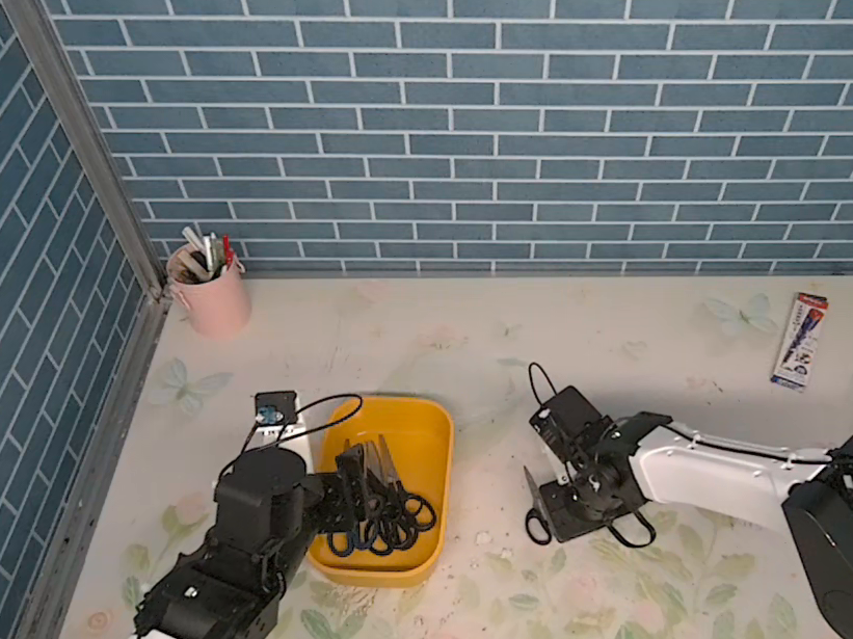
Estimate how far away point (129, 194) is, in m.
1.139
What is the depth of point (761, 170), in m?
1.121
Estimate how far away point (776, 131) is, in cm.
106.9
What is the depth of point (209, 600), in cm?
56.5
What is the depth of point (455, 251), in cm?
124.8
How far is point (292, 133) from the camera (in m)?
1.066
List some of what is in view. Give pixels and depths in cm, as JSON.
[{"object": "pen refill package", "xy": [793, 367], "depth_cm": 110.5}, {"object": "pink metal pen holder", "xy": [223, 307], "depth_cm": 110.2}]
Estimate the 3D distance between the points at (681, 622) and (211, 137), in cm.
88.3
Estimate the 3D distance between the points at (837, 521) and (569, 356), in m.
0.641
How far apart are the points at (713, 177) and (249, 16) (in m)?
0.668
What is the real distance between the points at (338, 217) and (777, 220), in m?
0.682
